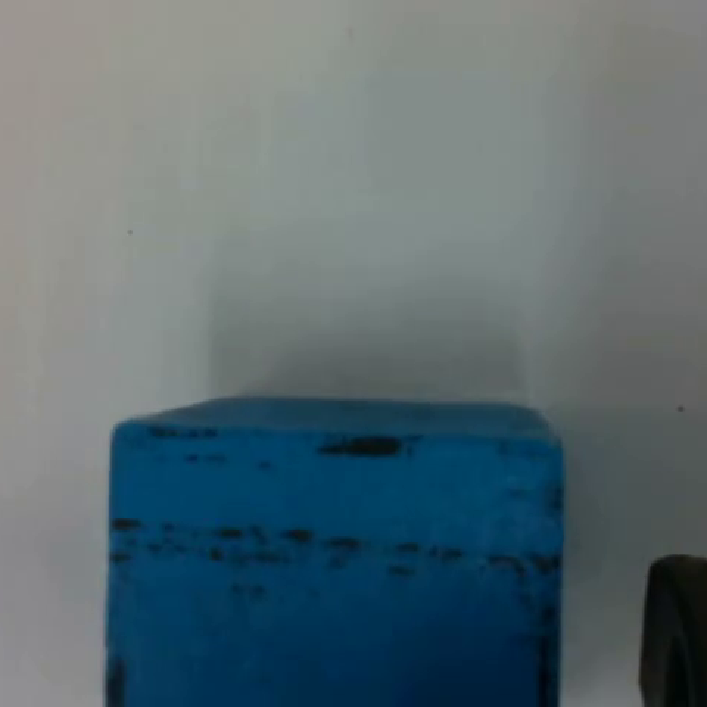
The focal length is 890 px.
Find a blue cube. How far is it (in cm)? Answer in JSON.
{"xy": [317, 553], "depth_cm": 9.9}
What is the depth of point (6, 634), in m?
0.156
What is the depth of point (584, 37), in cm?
14.5
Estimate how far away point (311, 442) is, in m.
0.100
